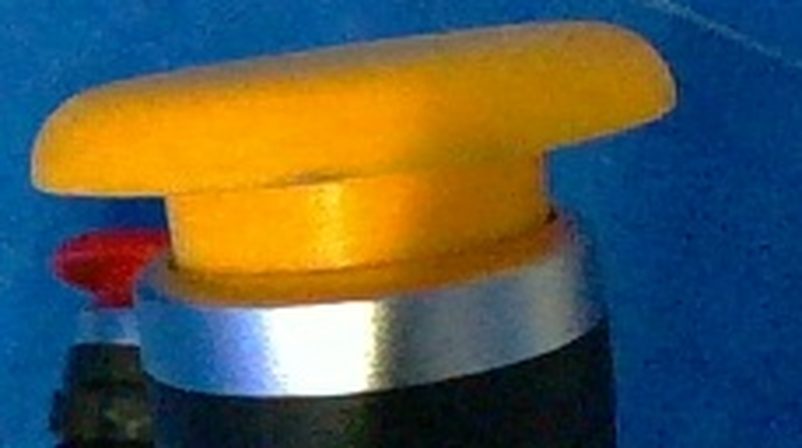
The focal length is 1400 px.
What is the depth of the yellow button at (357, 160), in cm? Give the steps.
Actual size ≈ 1.2 cm
Edge pixels: (342, 50), (372, 265)
Size in pixels = √((372 - 342)² + (265 - 50)²) = 217 px
Depth = focal length · actual size / size in pixels = 1400 · 1.2 / 217 = 7.7 cm
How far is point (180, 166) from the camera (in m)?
0.077
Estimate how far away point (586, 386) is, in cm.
8.4
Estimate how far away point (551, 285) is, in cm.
8.0
